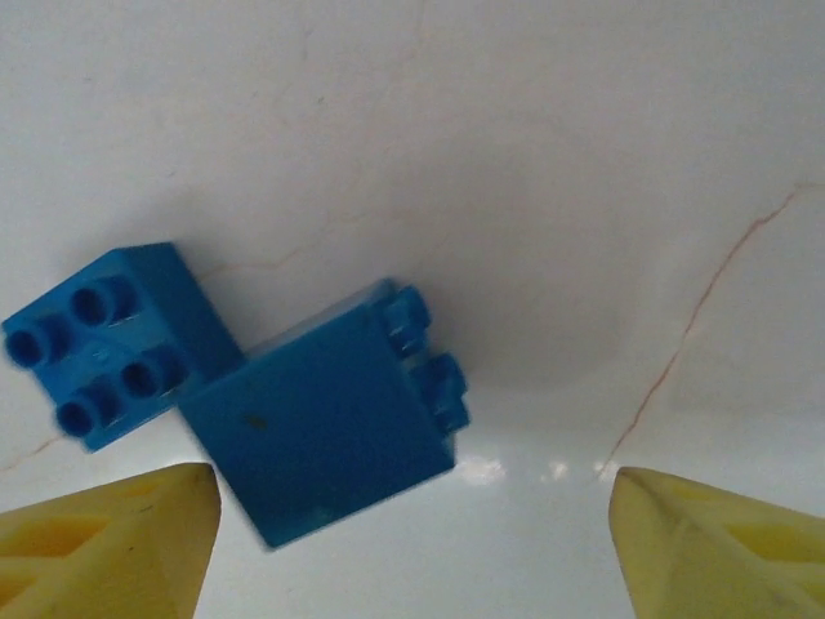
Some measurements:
Question: Would a move to the left bring the gripper in line with the blue lego at x=126, y=338?
Answer: Yes.

Question: What's the z-distance of the blue lego at x=126, y=338 from the camera in cm? Roughly is fine.
Answer: 10 cm.

